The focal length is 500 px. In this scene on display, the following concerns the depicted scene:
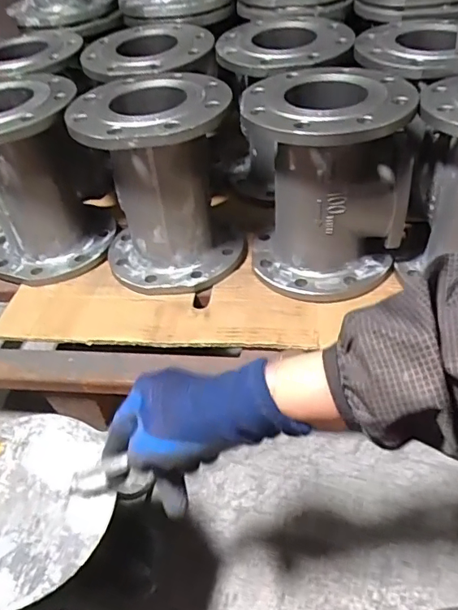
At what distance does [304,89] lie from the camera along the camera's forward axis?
648mm

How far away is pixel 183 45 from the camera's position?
2.739 ft

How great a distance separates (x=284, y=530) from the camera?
0.62m

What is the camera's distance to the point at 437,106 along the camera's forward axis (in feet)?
1.90

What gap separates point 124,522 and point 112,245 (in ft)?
1.42

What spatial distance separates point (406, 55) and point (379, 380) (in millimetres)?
586

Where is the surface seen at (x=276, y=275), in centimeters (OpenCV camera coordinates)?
(6.9, -4.3, 73.2)

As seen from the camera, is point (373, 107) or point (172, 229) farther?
point (172, 229)

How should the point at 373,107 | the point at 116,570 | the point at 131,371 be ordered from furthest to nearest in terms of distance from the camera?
the point at 131,371, the point at 373,107, the point at 116,570

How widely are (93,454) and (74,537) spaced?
7.2cm

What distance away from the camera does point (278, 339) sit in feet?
2.14

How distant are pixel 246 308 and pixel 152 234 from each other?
17.2 centimetres

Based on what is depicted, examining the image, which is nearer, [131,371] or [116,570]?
[116,570]

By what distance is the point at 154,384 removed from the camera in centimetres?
35.9

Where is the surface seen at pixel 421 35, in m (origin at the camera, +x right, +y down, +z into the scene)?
(0.286, -0.402, 0.745)

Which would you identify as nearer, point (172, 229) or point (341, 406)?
point (341, 406)

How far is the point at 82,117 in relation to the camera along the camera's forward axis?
61.8 centimetres

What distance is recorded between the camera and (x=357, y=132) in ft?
1.76

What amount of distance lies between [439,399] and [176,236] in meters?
0.51

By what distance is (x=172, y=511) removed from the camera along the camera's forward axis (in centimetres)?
38.1

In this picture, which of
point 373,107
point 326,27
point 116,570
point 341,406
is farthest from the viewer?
point 326,27

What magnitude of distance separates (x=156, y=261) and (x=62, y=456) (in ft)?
1.19

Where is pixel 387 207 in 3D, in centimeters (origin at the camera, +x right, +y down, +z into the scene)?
(20.8, -12.8, 65.7)
